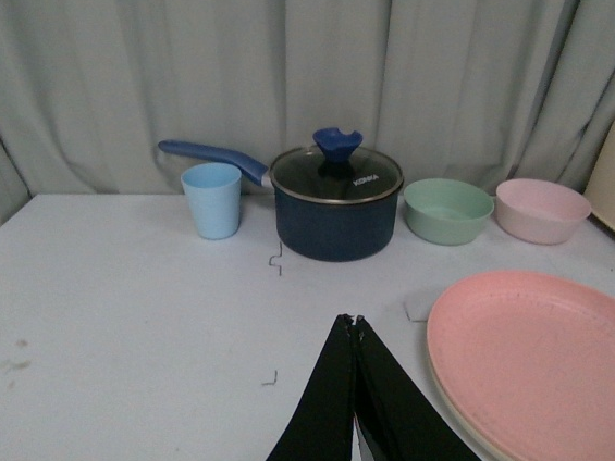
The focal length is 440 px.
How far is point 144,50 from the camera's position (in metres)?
0.54

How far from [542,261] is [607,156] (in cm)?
18.6

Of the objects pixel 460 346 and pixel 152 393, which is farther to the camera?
pixel 460 346

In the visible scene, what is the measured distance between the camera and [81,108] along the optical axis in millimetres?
583

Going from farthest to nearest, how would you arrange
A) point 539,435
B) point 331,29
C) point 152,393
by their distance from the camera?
point 331,29
point 152,393
point 539,435

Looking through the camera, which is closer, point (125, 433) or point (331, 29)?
point (125, 433)

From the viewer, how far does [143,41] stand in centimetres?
53.2

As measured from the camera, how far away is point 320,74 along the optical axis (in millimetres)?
554

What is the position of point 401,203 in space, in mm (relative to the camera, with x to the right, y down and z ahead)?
(142, -41, 664)

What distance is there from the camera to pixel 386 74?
1.808 feet

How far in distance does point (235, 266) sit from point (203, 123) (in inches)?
8.17

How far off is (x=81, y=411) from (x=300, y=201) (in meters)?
0.29

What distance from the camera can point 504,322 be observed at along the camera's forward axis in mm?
443

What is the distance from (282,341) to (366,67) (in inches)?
13.93

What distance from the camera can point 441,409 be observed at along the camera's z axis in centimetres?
36.5

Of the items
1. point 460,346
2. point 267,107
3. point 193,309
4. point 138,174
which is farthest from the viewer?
point 138,174

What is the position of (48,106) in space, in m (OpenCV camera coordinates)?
(-0.353, -0.170, 0.581)

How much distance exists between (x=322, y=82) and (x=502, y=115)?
0.830 feet

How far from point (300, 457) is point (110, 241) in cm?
57.9

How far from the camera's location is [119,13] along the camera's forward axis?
502mm

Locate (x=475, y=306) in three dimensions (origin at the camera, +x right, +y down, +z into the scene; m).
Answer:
(0.173, 0.078, 0.451)

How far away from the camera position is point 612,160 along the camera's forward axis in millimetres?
585

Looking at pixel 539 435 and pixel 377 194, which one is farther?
pixel 377 194
